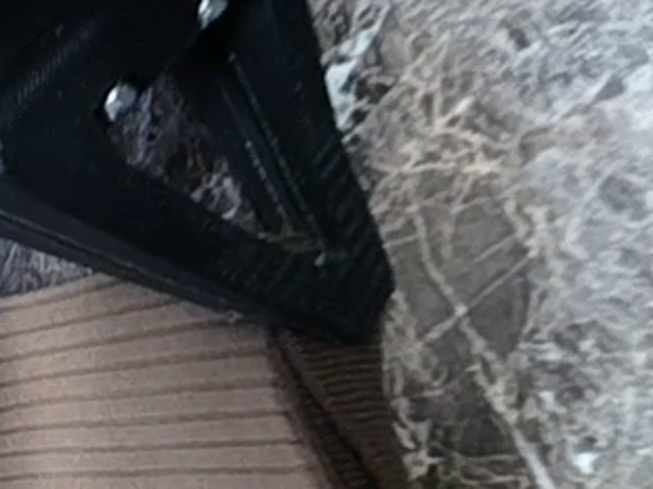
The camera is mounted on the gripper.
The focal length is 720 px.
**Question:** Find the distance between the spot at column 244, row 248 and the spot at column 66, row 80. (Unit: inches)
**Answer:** 1.5in

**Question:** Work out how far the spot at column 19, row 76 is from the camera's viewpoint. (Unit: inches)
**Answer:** 3.1in

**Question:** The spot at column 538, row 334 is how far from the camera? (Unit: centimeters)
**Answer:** 13.5cm

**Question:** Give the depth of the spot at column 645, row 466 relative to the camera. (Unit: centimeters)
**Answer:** 12.6cm

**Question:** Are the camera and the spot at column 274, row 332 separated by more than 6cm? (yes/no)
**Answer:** yes

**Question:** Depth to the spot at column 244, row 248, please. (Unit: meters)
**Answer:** 0.109m

